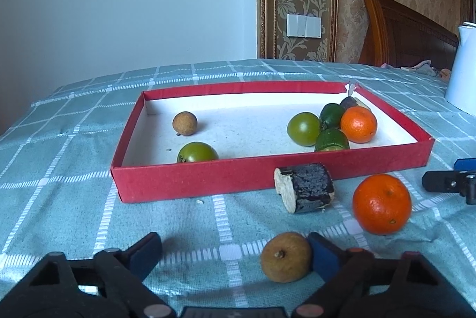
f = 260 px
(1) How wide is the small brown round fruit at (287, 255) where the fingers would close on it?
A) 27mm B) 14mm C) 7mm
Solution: A
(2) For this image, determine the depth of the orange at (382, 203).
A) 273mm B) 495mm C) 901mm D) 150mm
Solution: D
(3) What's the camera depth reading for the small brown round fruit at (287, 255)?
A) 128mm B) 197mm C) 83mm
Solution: A
